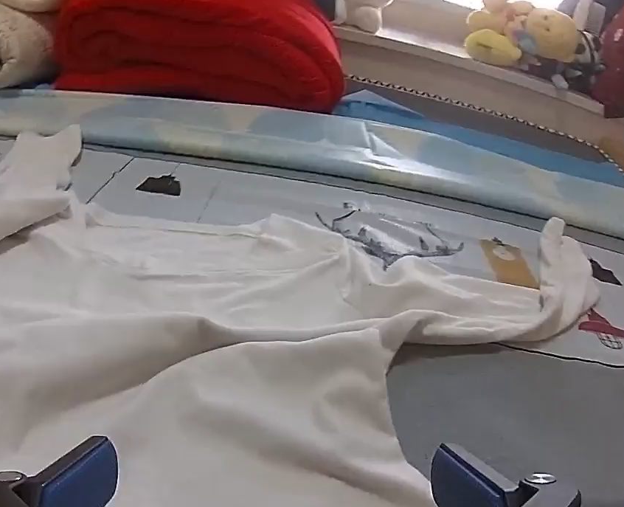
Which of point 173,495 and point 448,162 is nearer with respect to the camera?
point 173,495

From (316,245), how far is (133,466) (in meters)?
0.33

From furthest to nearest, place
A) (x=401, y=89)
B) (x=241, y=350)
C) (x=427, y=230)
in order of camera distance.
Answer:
(x=401, y=89), (x=427, y=230), (x=241, y=350)

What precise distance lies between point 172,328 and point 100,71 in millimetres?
775

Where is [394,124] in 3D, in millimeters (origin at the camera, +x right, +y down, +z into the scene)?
(169, -263, 1107)

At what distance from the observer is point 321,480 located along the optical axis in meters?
0.32

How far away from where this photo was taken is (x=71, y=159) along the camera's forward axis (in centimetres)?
70.1

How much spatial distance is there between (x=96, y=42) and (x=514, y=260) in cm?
82.4

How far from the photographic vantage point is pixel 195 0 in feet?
2.96

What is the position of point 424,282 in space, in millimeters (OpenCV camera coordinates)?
(110, 27, 541)

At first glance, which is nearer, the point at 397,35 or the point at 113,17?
the point at 113,17

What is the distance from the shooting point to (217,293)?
477 millimetres

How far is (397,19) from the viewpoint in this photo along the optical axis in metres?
2.04

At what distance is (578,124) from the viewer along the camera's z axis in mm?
1439

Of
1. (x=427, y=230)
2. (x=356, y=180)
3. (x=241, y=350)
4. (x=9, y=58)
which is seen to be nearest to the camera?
(x=241, y=350)

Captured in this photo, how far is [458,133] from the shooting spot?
1153 mm

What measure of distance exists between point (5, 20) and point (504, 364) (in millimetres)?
1048

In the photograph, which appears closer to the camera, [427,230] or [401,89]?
[427,230]

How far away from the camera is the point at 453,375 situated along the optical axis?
443 mm

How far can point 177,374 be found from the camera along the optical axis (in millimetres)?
373

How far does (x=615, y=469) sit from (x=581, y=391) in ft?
0.31

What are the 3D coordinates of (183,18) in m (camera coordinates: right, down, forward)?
(-0.222, -0.425, 0.920)

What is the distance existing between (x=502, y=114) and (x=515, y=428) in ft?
4.05
